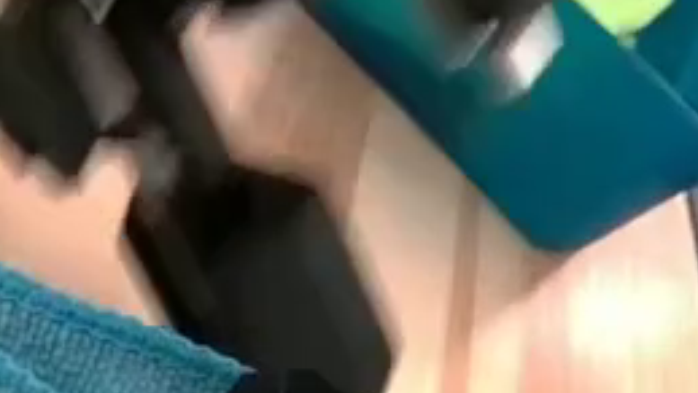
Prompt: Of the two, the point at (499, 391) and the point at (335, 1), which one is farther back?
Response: The point at (335, 1)

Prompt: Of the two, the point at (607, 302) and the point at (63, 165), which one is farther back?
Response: The point at (607, 302)

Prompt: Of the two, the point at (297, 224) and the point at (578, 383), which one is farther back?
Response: The point at (578, 383)

